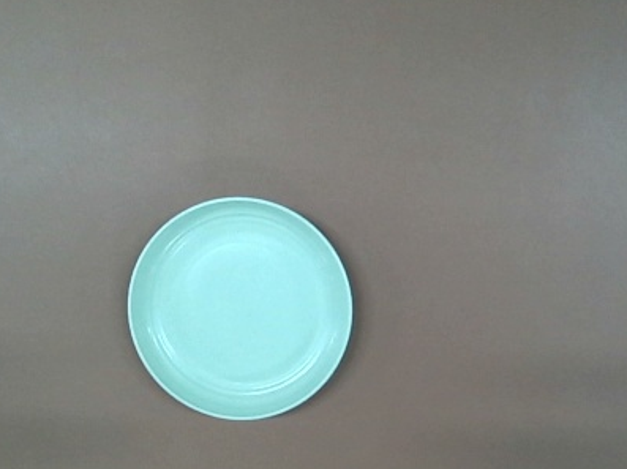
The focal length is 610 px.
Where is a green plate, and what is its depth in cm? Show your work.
Pixel: (239, 291)
Edge pixels: (128, 308), (351, 308)
Size in pixels = 351 − 128 = 223 px
True size ≈ 19.8 cm
Distance = focal length × true size / size in pixels = 610 × 19.8 / 223 = 54.2 cm
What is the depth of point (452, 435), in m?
0.572
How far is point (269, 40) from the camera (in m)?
0.530
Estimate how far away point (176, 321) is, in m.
0.560
